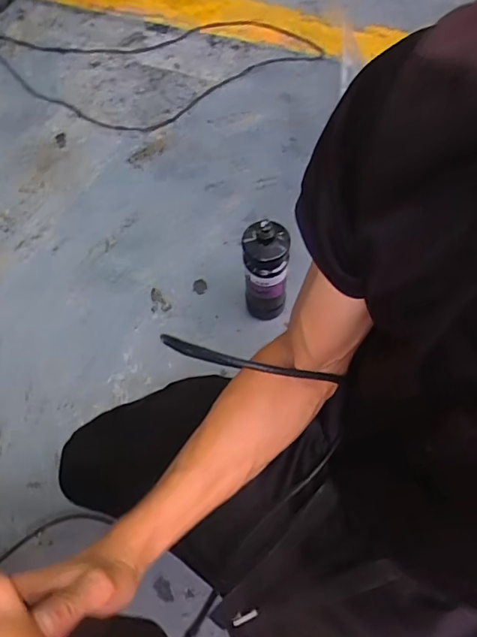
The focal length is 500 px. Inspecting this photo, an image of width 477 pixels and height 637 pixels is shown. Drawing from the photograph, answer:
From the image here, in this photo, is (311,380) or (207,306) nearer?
(311,380)

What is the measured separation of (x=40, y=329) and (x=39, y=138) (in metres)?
0.523

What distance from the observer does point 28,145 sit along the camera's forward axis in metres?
1.247

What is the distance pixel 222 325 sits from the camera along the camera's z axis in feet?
3.432

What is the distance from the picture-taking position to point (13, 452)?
93.8 cm

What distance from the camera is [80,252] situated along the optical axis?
1.112 metres

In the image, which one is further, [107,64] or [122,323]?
[107,64]

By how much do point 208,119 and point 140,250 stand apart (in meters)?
0.421

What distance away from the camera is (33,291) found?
1.068 meters

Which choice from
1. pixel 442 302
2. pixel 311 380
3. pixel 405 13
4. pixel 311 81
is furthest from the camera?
pixel 405 13

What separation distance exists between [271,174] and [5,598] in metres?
1.083

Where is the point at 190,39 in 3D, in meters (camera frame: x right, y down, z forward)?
(-0.137, -0.799, 1.426)

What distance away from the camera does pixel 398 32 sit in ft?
4.969

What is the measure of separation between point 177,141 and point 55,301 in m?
0.510

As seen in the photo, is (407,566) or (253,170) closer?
(407,566)

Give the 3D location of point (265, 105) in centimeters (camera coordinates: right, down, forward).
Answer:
(7.2, -55.5, 130.0)

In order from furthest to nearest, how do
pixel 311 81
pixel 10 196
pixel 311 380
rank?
pixel 311 81 → pixel 10 196 → pixel 311 380

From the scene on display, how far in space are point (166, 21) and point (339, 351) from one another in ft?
4.506

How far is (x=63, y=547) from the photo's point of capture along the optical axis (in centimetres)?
86.6

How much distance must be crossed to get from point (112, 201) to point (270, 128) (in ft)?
1.482

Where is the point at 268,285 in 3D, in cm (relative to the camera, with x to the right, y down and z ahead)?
(5.3, -5.9, 88.4)

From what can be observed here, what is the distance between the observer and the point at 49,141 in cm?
124.5

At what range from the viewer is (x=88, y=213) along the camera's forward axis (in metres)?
1.151
